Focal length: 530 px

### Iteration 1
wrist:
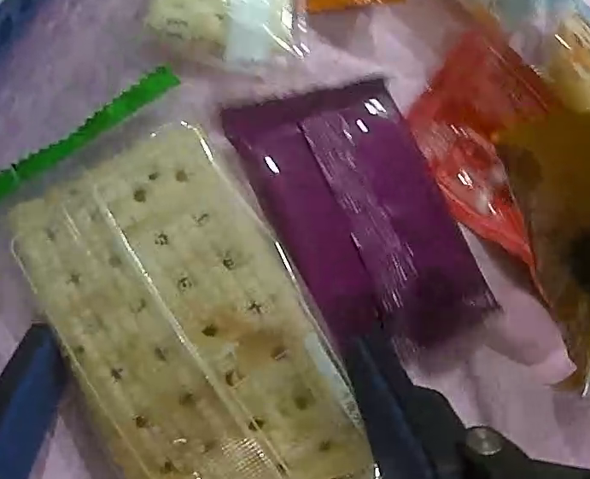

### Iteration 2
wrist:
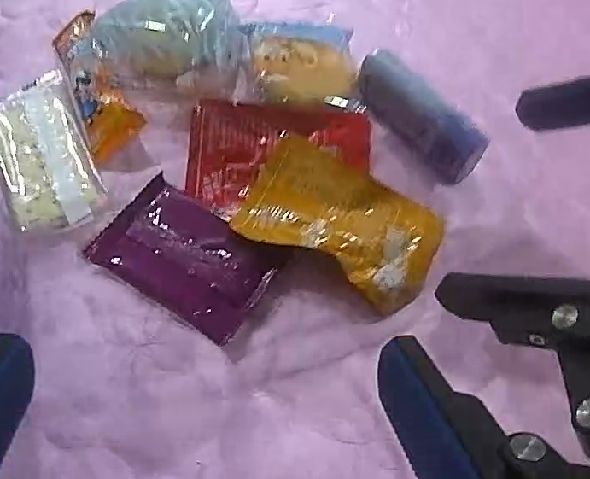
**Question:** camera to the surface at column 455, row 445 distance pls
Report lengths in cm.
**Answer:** about 8.0 centimeters

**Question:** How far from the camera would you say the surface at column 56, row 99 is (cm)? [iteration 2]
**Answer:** about 24.4 centimeters

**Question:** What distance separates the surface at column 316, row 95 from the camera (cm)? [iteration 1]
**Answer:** about 13.2 centimeters

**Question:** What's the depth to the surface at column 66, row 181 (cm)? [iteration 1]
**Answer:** about 10.9 centimeters

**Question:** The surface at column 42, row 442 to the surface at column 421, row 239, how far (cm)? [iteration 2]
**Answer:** about 18.0 centimeters

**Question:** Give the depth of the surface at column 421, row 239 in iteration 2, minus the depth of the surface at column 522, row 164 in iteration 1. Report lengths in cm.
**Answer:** 9.9 centimeters

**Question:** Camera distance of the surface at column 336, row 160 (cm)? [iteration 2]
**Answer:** about 24.5 centimeters

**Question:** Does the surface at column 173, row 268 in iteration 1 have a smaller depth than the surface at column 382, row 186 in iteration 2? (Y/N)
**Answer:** Y

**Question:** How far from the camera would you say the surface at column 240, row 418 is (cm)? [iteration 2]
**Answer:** about 19.1 centimeters

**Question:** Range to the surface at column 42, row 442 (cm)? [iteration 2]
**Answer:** about 17.7 centimeters

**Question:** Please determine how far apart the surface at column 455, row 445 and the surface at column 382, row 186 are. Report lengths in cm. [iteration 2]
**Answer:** about 17.4 centimeters

